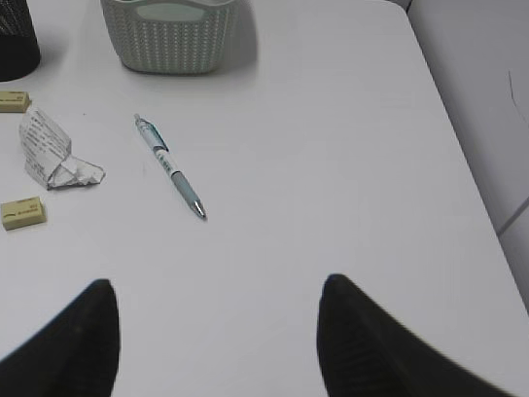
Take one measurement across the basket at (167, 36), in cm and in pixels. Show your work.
Real span ≈ 12.6 cm
Edge pixels: (110, 36), (229, 36)
Apparent span = 229 − 110 = 119 px
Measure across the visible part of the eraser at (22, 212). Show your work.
Real span ≈ 2.2 cm
Edge pixels: (20, 201), (25, 225)
Apparent span = √((25 − 20)² + (225 − 201)²) = 25 px
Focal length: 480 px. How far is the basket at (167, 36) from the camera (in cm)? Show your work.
Distance = focal length × real span ÷ apparent span = 480 × 12.6 ÷ 119 = 50.8 cm
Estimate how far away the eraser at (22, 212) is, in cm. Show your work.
Distance = focal length × real span ÷ apparent span = 480 × 2.2 ÷ 25 = 42.2 cm
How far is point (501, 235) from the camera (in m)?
0.448
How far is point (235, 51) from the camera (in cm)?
58.1
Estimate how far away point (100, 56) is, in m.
0.555
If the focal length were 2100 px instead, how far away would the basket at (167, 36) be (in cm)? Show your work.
Distance = focal length × real span ÷ apparent span = 2100 × 12.6 ÷ 119 = 222.4 cm
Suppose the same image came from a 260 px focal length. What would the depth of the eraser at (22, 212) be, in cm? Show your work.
Distance = focal length × real span ÷ apparent span = 260 × 2.2 ÷ 25 = 22.9 cm
